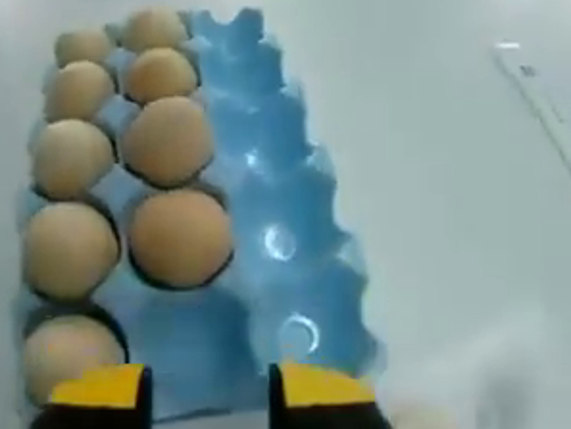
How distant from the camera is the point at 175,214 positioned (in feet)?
0.406

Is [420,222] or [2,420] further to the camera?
[420,222]

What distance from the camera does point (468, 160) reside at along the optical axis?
20.0 centimetres

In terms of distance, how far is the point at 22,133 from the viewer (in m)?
0.178

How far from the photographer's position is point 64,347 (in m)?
0.098

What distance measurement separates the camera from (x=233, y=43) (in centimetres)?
18.3

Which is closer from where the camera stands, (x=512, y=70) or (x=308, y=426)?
(x=308, y=426)

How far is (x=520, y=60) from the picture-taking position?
0.239m

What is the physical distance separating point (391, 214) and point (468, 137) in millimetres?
71

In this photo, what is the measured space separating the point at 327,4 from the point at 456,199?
14.5cm

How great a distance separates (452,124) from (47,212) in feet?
0.657

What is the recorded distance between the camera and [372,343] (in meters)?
0.136

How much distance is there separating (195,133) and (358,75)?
11.4 cm

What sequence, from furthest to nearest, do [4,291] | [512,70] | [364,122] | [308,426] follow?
[512,70]
[364,122]
[4,291]
[308,426]

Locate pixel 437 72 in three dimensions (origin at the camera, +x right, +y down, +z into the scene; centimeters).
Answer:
(9.4, -8.2, 22.2)

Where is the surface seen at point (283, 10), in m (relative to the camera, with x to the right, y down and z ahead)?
(0.003, -0.125, 0.229)

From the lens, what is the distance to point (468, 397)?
15.4cm
